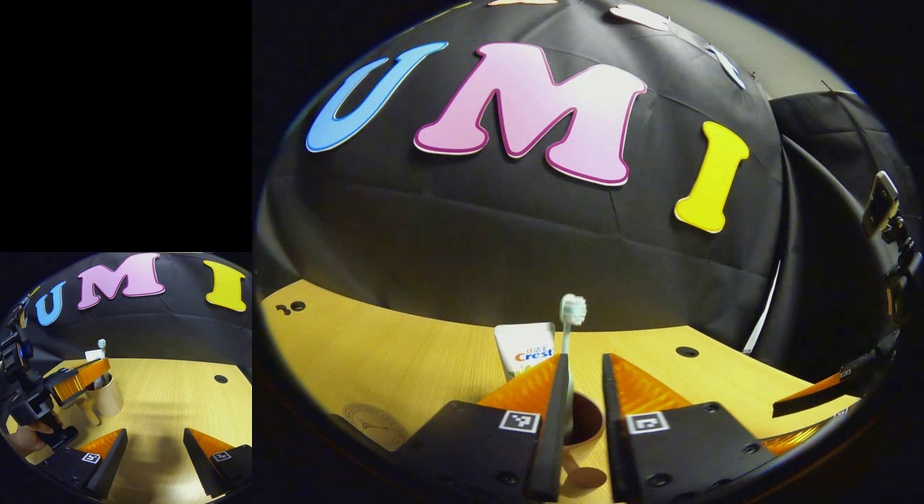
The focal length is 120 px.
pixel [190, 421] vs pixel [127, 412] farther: Pixel [127, 412].
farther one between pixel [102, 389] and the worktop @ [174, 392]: The worktop @ [174, 392].
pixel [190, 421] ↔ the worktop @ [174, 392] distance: 11.8cm.
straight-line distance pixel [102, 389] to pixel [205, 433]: 24.7cm.
